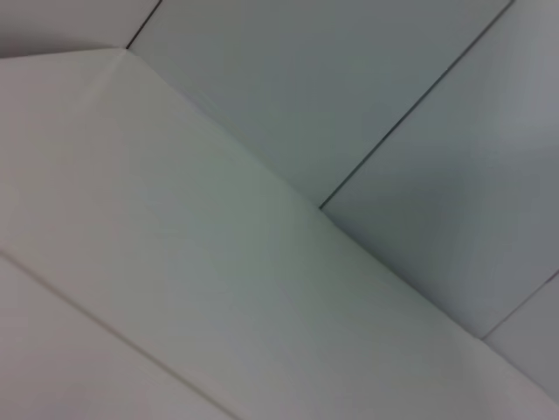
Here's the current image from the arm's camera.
Q1. Need to know if the spot at (x=385, y=387) is further from the camera than the spot at (x=218, y=90). Return a boolean.
A1. false

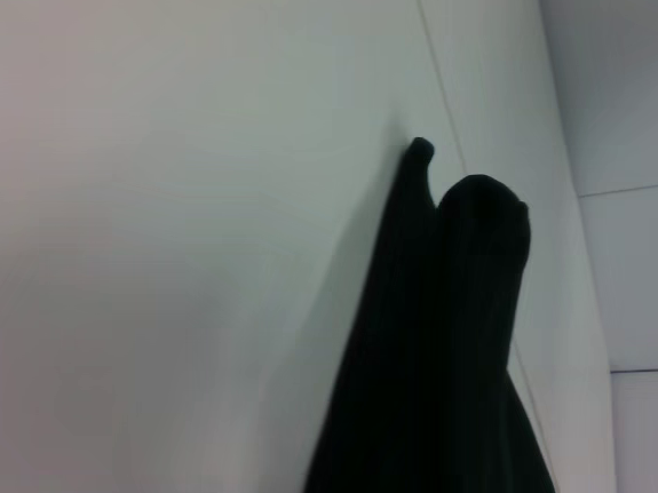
Q2. Need to know if the spot at (x=263, y=456) is further from the camera than the spot at (x=629, y=52). Return a boolean.
A2. false

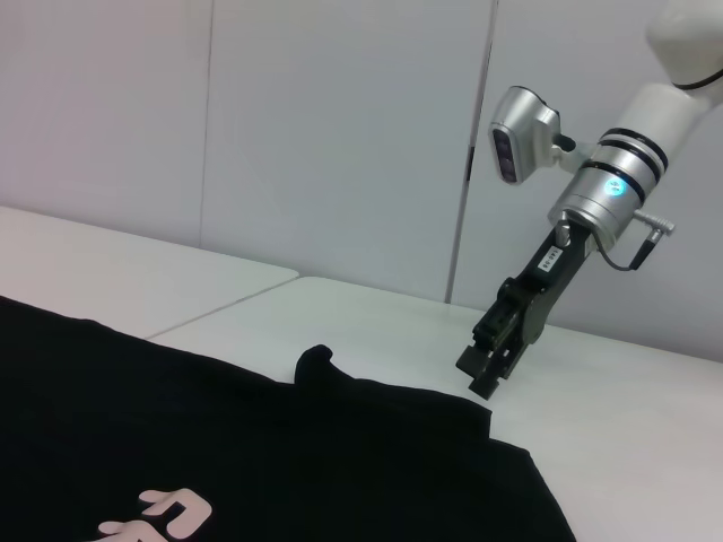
Q3. Need to know if the spot at (x=453, y=141) is further from the camera than the spot at (x=18, y=76). Return a boolean.
A3. false

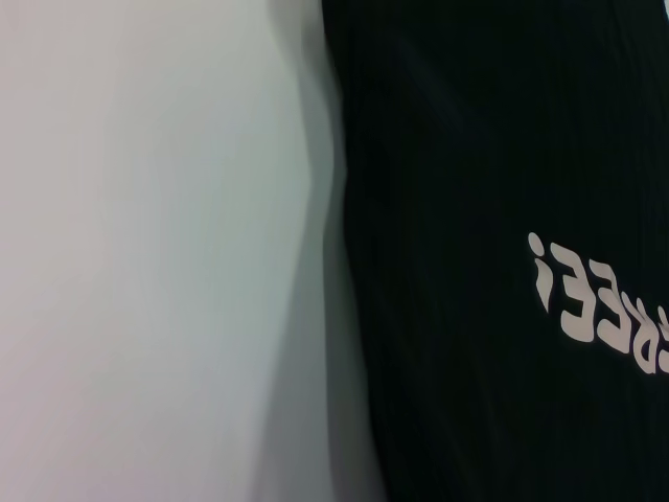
Q4. Need to know if the spot at (x=434, y=269) is further from the camera than the spot at (x=119, y=185). Return a boolean.
A4. true

